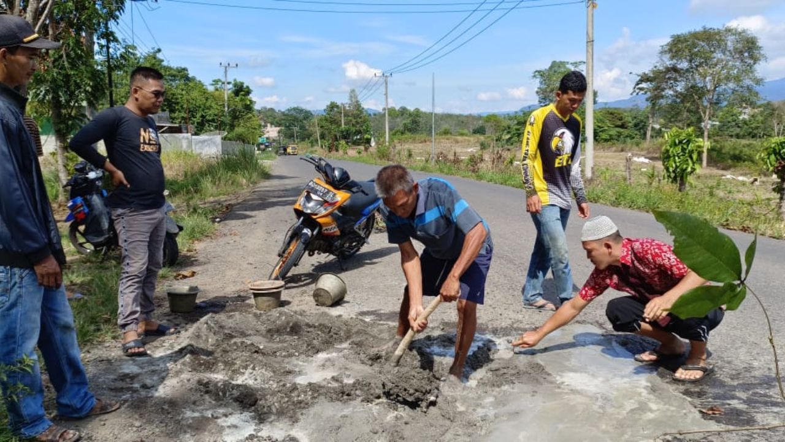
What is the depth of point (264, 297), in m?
5.270
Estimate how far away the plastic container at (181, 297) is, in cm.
522.3
